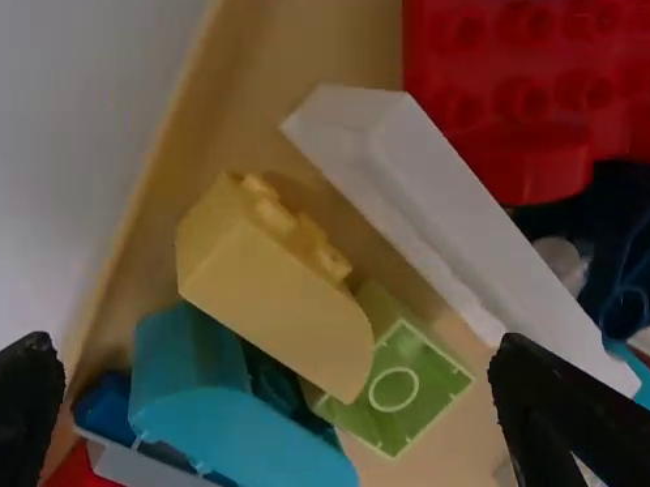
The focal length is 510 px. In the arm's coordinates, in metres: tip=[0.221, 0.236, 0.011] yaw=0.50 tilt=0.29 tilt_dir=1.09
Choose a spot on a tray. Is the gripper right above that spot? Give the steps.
Tray: at (340, 5)
Where the gripper would land: (262, 336)
Error right in the picture ≈ 0.026 m
Error up in the picture ≈ 0.064 m
Picture right, in the arm's axes = (cos(yaw), sin(yaw)) = (cos(0.50), sin(0.50)) = (0.878, 0.479)
Picture up, in the arm's axes = (-sin(yaw), cos(yaw)) = (-0.479, 0.878)
Move = error right × picture right + error up × picture up = 0.026 × (0.878, 0.479) + 0.064 × (-0.479, 0.878) = (-0.008, 0.069) m
Goal = tip + move = (0.221, 0.236) + (-0.008, 0.069) = (0.213, 0.305) m
Distance to move = √((-0.008)² + 0.069²) = 0.069 m
Lined up (within 0.02 m)? 0.069 ≥ 0.02, so no
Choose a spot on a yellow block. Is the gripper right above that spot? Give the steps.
Yellow block: at (273, 291)
Where the gripper would land: (262, 336)
Error right in the picture ≈ 0.003 m
Error up in the picture ≈ 0.009 m
Picture right, in the arm's axes = (cos(yaw), sin(yaw)) = (cos(0.50), sin(0.50)) = (0.878, 0.479)
Picture up, in the arm's axes = (-sin(yaw), cos(yaw)) = (-0.479, 0.878)
Move = error right × picture right + error up × picture up = 0.003 × (0.878, 0.479) + 0.009 × (-0.479, 0.878) = (-0.002, 0.009) m
Goal = tip + move = (0.221, 0.236) + (-0.002, 0.009) = (0.219, 0.245) m
Distance to move = √((-0.002)² + 0.009²) = 0.009 m
Lined up (within 0.02 m)? 0.009 < 0.02, so yes
